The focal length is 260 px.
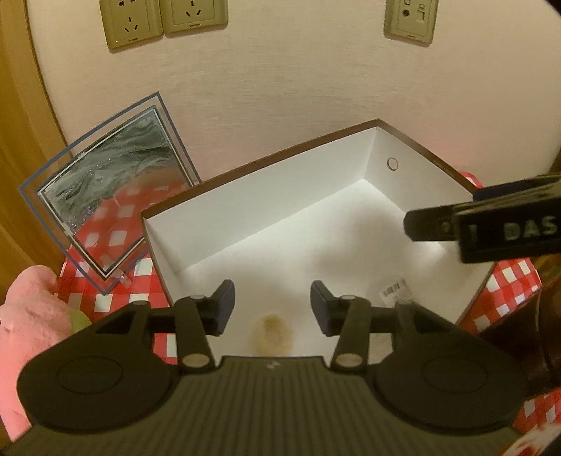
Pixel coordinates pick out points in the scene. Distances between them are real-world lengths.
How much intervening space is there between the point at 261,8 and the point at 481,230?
0.33m

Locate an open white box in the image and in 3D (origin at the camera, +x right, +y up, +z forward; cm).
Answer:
(224,224), at (-5.6, -0.2, 30.1)

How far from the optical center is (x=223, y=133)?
0.38 metres

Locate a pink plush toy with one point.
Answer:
[25,333]

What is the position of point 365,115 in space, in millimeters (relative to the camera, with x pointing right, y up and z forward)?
(144, 167, 367)

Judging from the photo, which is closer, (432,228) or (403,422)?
(403,422)

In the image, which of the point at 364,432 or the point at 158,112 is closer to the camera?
the point at 364,432

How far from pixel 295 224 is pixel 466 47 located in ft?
1.34

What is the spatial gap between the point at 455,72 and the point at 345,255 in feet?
1.16

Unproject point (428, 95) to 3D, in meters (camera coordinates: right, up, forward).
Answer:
(0.252, 0.207, 0.336)

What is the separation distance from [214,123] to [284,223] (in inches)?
7.08

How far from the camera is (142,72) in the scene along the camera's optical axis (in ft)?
0.94

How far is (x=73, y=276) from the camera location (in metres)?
0.30

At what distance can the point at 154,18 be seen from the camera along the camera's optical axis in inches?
9.03

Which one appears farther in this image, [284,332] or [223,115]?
[223,115]

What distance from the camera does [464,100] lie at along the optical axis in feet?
1.10

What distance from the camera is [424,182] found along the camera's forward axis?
1.027 feet

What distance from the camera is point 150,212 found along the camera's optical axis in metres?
0.23

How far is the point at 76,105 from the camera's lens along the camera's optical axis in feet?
0.96
